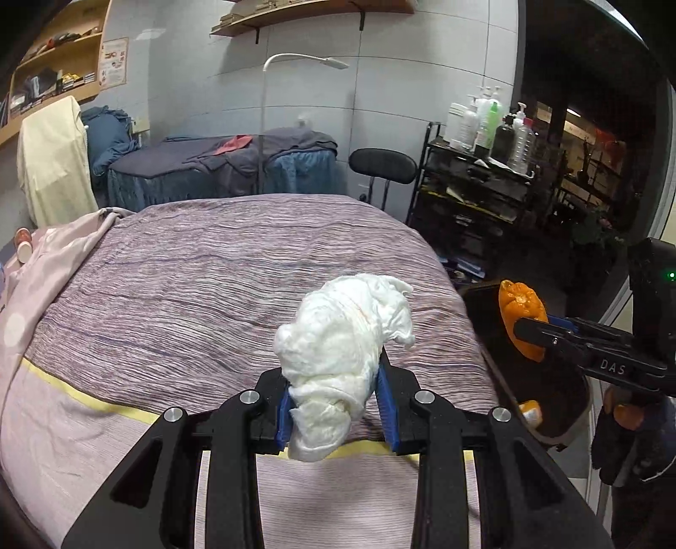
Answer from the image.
shallower of the crumpled white tissue wad near (342, 355) and the black rack near (473, 198):
the crumpled white tissue wad
the peel near (522, 313) distance from viewpoint:
0.170 metres
the spot at (123, 260) vs the spot at (134, 231) closest:
the spot at (123, 260)
range the spot at (177, 351) to the bed near (211, 274):
0.122 metres
